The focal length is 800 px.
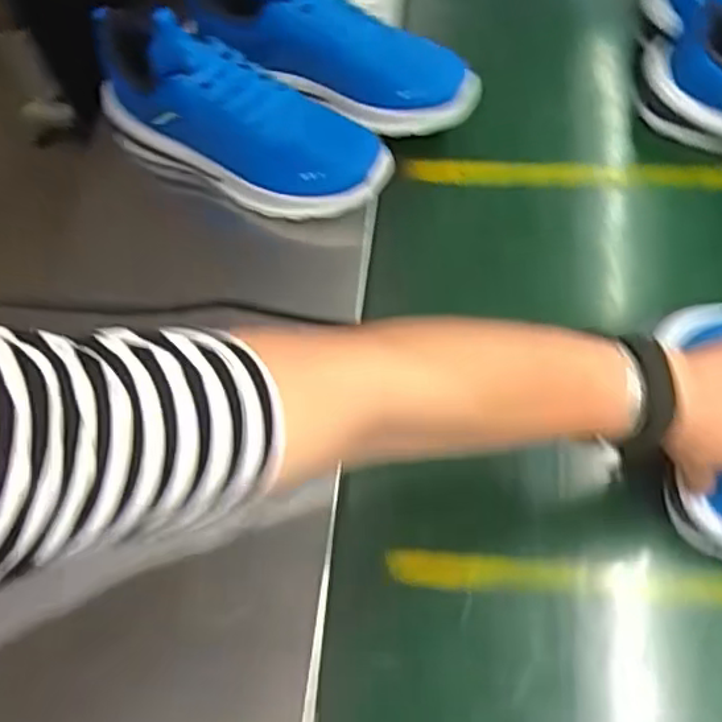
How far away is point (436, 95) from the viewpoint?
0.644 m

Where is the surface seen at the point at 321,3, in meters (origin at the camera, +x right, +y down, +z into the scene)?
(-0.031, -0.283, 0.626)

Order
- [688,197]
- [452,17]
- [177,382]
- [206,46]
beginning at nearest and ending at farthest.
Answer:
[177,382]
[206,46]
[688,197]
[452,17]

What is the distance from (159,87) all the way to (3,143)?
3.608ft

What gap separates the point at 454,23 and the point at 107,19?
459mm

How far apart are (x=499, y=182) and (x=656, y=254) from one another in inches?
6.22

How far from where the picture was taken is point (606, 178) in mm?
677

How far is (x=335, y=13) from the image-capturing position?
0.624 meters

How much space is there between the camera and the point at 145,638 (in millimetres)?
533

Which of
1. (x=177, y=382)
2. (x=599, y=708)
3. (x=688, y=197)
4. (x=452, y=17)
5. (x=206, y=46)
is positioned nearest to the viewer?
(x=177, y=382)

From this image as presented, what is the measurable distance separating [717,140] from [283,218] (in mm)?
373

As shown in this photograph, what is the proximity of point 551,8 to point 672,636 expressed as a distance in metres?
0.824

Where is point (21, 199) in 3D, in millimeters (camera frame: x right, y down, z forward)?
(-676, -321, 1589)

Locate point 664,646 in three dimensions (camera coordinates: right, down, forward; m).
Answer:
(0.198, 0.186, 0.519)

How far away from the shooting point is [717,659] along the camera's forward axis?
1.670ft

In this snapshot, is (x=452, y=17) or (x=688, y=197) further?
(x=452, y=17)

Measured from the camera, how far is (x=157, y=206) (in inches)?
58.29

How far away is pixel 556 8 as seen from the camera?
1.033 metres

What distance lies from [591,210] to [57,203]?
1.203 meters

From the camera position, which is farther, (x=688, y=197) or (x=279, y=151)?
(x=688, y=197)

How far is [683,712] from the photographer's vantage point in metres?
0.505

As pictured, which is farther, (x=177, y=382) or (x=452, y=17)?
(x=452, y=17)

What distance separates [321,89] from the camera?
665 millimetres
